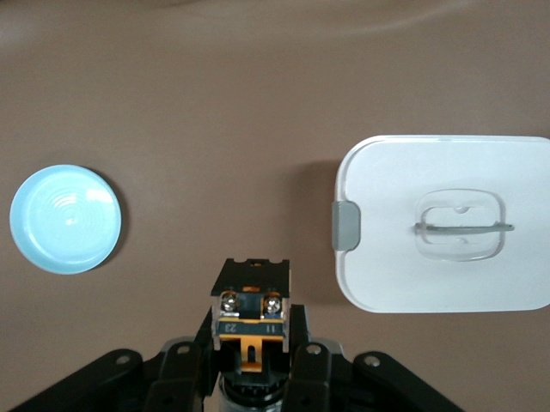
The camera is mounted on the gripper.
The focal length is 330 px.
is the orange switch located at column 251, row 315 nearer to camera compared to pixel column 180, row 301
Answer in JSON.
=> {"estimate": true}
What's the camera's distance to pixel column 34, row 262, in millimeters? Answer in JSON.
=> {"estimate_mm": 567}
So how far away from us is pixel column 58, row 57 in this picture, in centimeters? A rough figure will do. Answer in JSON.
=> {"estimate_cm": 57}
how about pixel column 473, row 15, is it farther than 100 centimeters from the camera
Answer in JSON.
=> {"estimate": false}
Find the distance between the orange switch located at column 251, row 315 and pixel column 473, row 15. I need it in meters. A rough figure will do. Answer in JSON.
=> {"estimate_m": 0.69}
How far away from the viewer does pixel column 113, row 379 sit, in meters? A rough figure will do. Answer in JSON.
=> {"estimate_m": 0.10}
